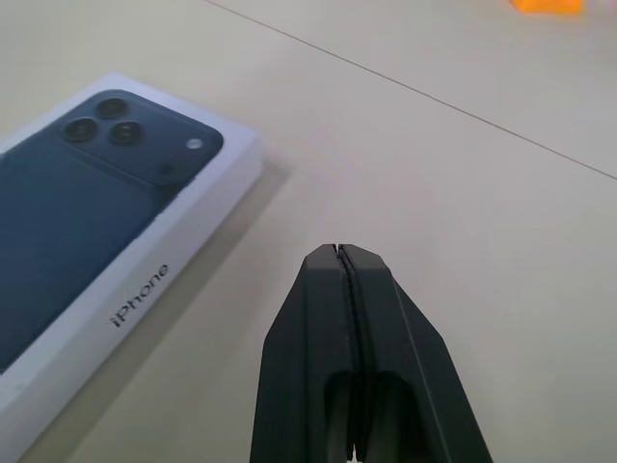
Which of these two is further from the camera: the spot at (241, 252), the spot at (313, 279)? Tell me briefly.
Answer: The spot at (241, 252).
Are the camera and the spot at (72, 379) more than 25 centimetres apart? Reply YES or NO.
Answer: NO
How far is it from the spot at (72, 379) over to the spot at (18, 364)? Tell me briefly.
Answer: Close to 2.0 centimetres.
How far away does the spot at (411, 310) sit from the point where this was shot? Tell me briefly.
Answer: 7.0 centimetres.
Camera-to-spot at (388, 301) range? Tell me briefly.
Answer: Approximately 6.9 centimetres.
